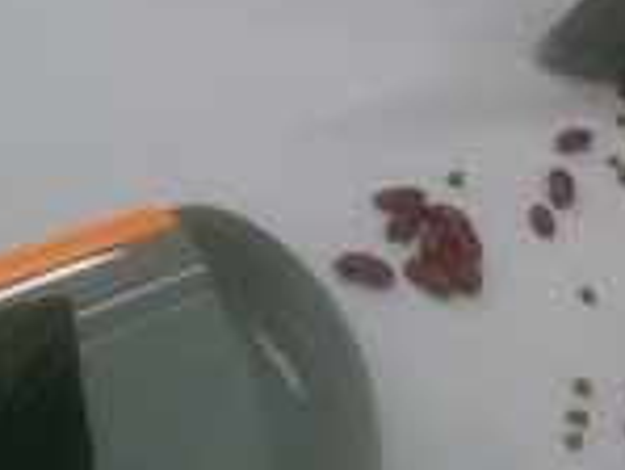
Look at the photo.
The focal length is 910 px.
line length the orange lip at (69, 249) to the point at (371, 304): 8.2 cm
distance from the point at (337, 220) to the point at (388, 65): 10.0 cm
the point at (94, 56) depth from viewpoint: 33.8 cm
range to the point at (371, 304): 24.7 cm
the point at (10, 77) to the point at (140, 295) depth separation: 8.4 cm
